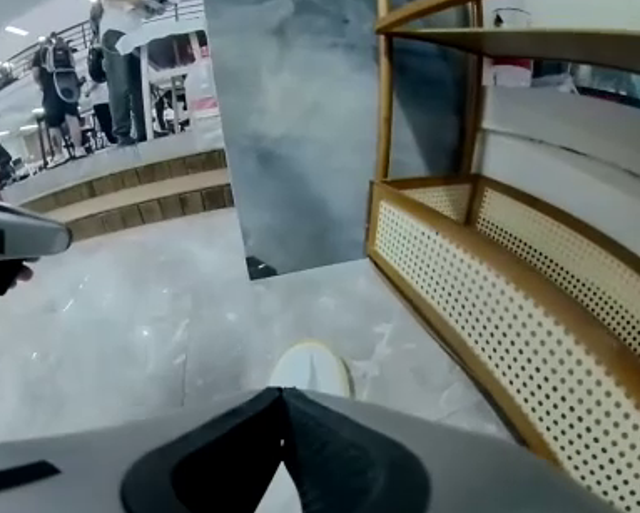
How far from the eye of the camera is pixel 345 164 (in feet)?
1.54

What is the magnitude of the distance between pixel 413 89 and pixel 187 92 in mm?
1159

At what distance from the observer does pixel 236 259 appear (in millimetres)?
615

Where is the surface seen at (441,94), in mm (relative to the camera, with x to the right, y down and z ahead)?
(261, -333, 456)

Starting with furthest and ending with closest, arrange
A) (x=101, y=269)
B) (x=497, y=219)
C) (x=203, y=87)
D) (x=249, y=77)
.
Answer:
1. (x=203, y=87)
2. (x=101, y=269)
3. (x=497, y=219)
4. (x=249, y=77)

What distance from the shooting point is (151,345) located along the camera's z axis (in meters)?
0.37

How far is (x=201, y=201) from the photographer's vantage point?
898 millimetres

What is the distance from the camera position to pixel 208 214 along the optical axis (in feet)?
2.93

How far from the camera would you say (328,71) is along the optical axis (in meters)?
0.37

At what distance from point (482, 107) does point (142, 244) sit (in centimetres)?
101.2

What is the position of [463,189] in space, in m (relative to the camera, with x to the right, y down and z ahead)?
(0.334, -0.153, 0.545)

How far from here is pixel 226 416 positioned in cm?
7.4

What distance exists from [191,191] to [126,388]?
76.6 cm

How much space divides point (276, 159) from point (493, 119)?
0.47 meters

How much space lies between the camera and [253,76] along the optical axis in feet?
1.13

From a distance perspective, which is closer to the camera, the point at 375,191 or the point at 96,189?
the point at 375,191

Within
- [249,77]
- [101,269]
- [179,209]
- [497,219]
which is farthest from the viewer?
[179,209]

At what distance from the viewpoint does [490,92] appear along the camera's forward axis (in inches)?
17.38

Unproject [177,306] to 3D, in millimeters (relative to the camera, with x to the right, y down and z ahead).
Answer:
(-292, 104, 460)

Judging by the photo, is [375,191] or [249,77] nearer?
[249,77]

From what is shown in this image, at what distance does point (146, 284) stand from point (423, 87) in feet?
2.48

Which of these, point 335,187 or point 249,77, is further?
point 335,187

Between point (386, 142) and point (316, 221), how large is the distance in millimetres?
203
